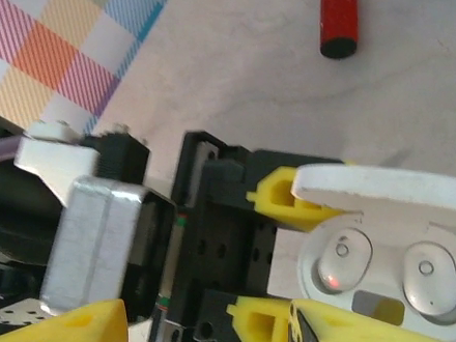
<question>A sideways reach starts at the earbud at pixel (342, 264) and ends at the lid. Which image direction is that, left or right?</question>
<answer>Right.</answer>
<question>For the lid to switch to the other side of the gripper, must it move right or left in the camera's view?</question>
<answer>Left.</answer>
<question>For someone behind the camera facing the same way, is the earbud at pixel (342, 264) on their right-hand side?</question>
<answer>Yes.</answer>
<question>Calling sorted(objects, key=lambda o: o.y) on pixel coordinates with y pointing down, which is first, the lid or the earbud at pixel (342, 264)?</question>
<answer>The lid.</answer>
